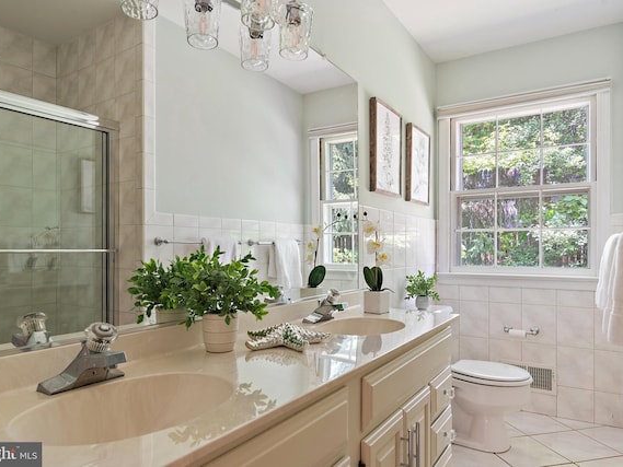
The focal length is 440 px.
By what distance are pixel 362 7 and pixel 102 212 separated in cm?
202

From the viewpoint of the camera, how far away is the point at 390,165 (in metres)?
2.69

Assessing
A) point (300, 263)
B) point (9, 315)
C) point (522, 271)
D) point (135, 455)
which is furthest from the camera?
point (522, 271)

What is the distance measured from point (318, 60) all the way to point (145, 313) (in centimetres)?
144

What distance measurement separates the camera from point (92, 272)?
1.14 m

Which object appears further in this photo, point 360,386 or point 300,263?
point 300,263

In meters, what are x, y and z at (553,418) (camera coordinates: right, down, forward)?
(1.65, 1.26, 2.97)

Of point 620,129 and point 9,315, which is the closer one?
point 9,315

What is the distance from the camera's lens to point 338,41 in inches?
89.9

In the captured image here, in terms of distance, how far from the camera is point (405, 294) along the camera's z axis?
2.92 metres

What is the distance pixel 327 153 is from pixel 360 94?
0.50m

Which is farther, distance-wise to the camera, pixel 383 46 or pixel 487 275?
pixel 487 275

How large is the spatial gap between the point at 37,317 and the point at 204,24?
3.26 ft

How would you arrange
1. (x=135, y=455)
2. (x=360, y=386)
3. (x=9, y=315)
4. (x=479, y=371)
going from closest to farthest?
(x=135, y=455)
(x=9, y=315)
(x=360, y=386)
(x=479, y=371)

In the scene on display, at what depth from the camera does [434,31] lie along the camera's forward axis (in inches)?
119

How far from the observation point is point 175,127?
4.43 ft

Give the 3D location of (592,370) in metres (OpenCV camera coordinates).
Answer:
(1.87, 0.91, 2.89)

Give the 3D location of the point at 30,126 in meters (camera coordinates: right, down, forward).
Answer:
(-0.64, -0.24, 1.00)

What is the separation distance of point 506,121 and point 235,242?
2.63 metres

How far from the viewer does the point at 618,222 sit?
286cm

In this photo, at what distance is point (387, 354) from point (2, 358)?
0.96m

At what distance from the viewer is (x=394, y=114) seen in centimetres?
277

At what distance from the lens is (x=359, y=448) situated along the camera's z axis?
122 cm
